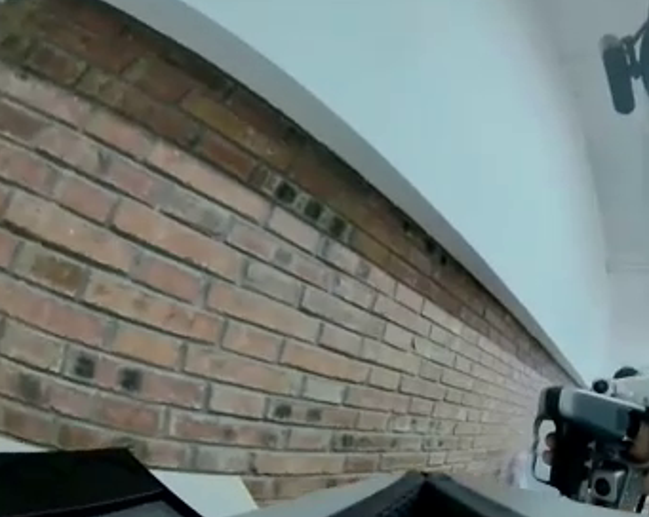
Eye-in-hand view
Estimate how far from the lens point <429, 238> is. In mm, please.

844 mm.

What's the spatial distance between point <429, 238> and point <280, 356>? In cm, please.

54.8 cm.

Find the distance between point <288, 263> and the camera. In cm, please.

61.7 cm.

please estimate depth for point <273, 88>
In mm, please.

519 mm.

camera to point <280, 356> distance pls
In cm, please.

58.3 cm.

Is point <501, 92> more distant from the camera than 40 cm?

Yes.

